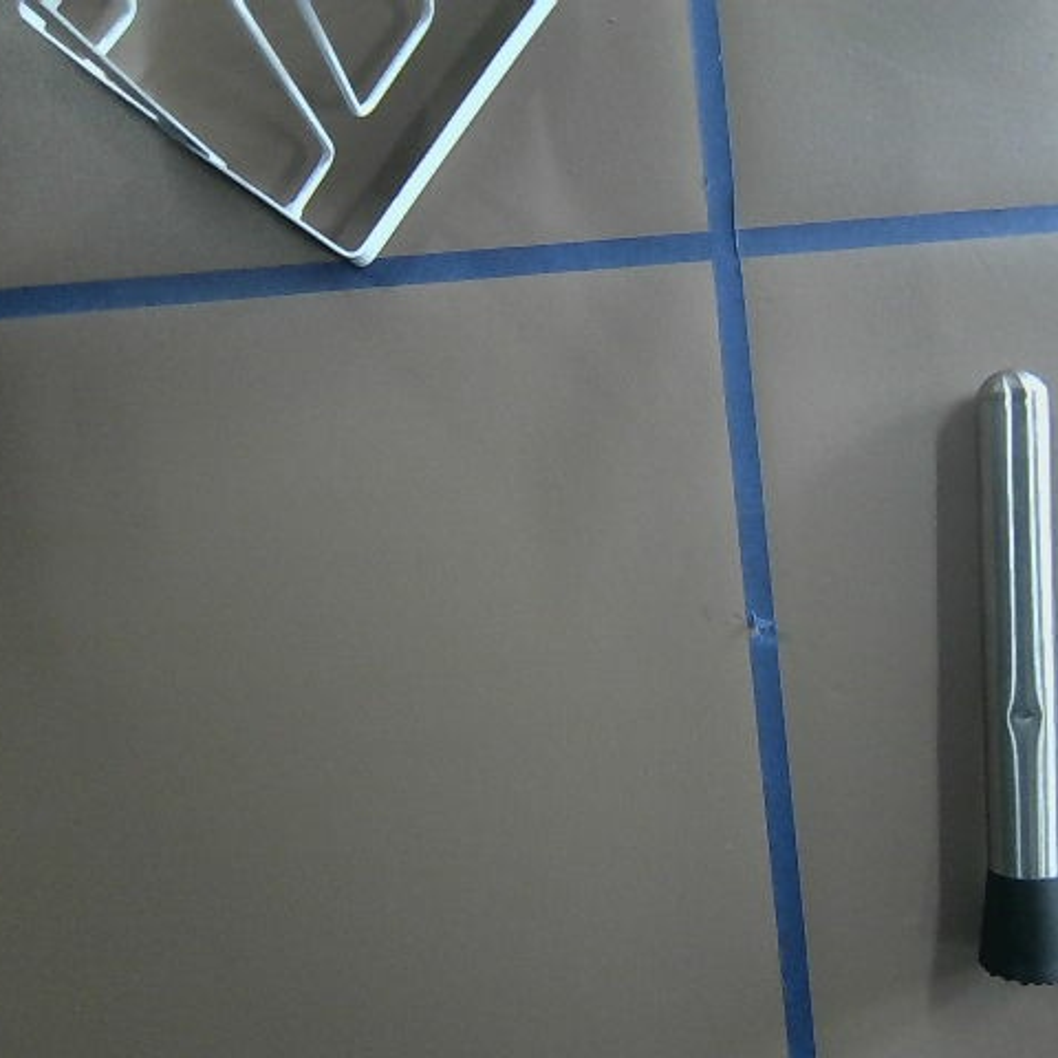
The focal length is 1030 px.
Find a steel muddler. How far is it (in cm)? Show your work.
Position in the image: (1023, 704)
Edge pixels: (1023, 371), (1026, 984)
Size in pixels = sqrt((1026 - 1023)**2 + (984 - 371)**2) = 613 px
Actual size ~ 20.9 cm
Distance from the camera = focal length * actual size / size in pixels = 1030 * 20.9 / 613 = 35.1 cm
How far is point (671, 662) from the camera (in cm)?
35.5
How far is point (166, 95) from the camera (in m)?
0.33
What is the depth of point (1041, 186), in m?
0.36
